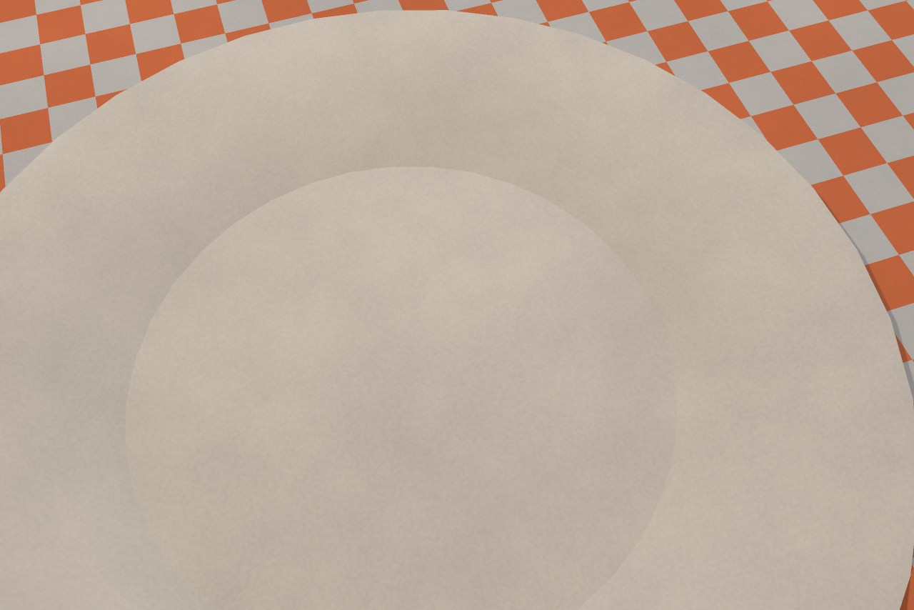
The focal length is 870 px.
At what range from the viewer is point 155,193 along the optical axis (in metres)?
0.214

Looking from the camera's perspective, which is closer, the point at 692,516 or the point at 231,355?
the point at 692,516

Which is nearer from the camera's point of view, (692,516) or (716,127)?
(692,516)

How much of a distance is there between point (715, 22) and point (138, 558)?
210 millimetres

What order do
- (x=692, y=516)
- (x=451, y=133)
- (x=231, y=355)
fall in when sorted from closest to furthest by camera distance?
(x=692, y=516) < (x=231, y=355) < (x=451, y=133)

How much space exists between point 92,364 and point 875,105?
0.212m

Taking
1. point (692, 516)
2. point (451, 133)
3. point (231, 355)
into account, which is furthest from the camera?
point (451, 133)

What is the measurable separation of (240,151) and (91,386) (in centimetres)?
6.9

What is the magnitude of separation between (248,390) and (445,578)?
0.197ft

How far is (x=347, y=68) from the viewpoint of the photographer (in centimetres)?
23.2

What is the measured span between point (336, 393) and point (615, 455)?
0.204ft

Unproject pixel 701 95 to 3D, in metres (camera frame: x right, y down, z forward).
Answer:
(0.062, -0.053, 0.222)

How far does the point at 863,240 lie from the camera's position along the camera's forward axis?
0.714ft

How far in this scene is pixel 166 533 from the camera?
0.585 feet

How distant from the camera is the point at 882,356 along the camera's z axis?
0.185m

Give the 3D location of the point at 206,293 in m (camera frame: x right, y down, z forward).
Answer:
(-0.059, -0.003, 0.207)

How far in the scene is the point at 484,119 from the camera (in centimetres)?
22.7

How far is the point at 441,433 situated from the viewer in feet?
0.619

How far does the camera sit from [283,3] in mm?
263

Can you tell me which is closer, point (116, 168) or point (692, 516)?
point (692, 516)

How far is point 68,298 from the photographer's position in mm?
199

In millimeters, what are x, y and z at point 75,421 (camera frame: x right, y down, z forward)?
(-82, 25, 187)

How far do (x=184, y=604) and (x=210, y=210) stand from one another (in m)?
0.094
